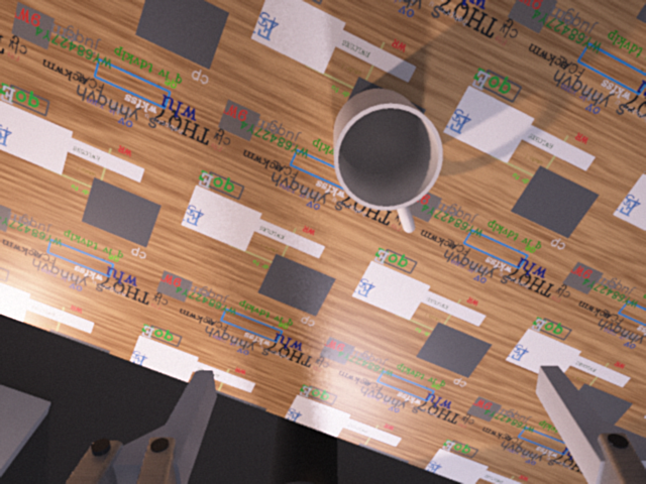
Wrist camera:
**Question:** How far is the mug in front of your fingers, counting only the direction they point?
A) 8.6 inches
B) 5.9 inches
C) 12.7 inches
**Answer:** C

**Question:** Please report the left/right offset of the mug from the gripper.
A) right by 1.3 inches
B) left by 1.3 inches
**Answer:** A

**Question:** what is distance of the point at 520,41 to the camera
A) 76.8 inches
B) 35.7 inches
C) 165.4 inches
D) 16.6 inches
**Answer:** D

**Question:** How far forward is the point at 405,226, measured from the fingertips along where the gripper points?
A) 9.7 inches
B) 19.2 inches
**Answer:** A

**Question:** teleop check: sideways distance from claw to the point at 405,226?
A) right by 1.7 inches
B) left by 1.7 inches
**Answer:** A

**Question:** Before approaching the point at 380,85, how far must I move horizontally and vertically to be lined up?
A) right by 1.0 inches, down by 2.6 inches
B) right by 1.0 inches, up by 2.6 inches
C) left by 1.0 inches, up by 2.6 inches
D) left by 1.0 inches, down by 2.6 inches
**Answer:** B

